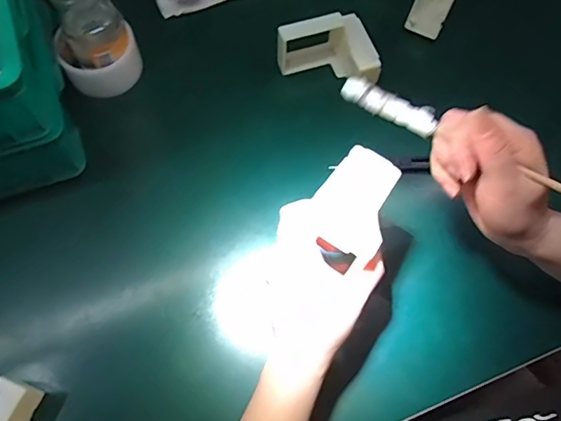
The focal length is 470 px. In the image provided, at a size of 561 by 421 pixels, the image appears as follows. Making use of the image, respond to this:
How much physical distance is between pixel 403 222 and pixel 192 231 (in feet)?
0.888

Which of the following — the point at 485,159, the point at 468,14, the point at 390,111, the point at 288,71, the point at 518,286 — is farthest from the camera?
the point at 468,14

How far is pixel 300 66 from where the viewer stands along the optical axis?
1.811 ft

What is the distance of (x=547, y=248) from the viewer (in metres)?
0.356

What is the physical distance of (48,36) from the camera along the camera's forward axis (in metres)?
0.495

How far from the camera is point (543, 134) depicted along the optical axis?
0.731 metres

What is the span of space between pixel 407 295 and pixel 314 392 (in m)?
0.151

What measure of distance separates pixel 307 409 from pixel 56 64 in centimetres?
41.7

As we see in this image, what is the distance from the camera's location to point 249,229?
61.4 centimetres

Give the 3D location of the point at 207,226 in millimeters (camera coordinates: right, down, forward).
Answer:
(-94, 21, 605)

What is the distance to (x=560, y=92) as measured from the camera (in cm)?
66.0

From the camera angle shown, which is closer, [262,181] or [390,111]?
[390,111]

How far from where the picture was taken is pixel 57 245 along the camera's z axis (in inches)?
21.35

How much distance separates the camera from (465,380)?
1.374 ft

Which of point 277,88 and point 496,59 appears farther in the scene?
point 496,59

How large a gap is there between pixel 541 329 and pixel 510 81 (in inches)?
16.04

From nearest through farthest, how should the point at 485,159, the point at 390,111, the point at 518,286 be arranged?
the point at 485,159, the point at 390,111, the point at 518,286

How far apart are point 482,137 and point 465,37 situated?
0.428m

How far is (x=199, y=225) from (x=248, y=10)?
274 millimetres

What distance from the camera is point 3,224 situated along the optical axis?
51.2 cm

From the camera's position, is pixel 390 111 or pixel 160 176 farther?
pixel 160 176

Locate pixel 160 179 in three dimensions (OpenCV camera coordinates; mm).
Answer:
(-148, -37, 584)

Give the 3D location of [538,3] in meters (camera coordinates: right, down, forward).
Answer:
(0.335, -0.267, 0.611)
